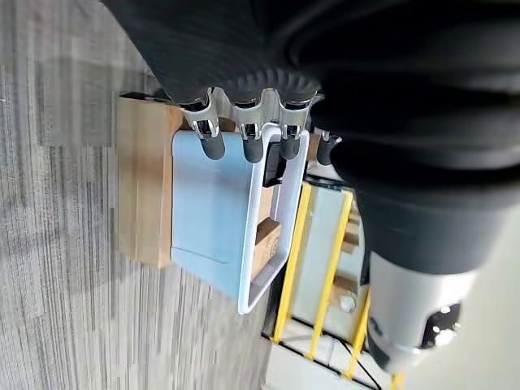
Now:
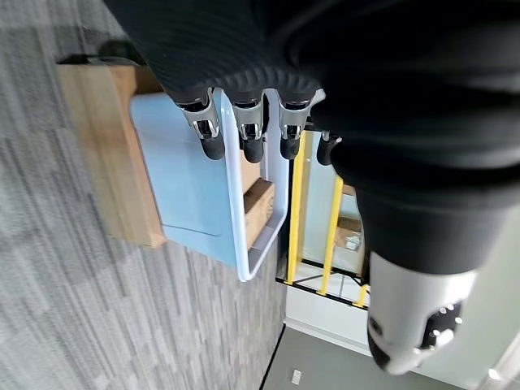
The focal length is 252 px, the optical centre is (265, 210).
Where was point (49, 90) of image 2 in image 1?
[106, 115]
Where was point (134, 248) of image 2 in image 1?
[135, 269]
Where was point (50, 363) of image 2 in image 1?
[24, 375]
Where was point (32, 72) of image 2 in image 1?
[98, 98]
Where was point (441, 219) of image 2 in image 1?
on the gripper
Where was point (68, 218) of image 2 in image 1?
[88, 226]
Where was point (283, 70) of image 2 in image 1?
on the gripper
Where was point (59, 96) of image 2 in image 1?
[113, 121]
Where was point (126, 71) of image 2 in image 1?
[177, 111]
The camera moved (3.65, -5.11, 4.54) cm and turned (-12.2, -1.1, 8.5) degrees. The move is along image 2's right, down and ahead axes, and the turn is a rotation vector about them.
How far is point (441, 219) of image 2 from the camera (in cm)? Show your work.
In image 1: it moves with the camera, so can't triangulate
Depth by eye ~ 5.5 cm
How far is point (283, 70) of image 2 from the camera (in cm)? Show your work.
In image 1: it moves with the camera, so can't triangulate
Depth by eye ~ 7.3 cm
